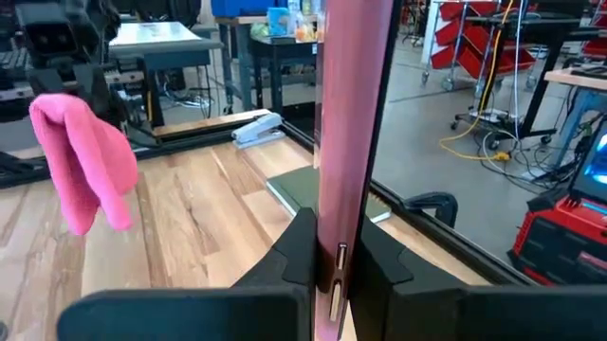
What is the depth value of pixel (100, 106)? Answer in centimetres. 39.1 centimetres
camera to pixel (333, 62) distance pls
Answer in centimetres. 6.7 centimetres
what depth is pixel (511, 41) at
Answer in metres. 2.559 metres
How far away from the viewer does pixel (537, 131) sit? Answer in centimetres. 255.1 centimetres
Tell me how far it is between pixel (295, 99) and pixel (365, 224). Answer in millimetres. 2982 millimetres
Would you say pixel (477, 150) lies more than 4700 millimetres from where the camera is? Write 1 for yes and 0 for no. 0
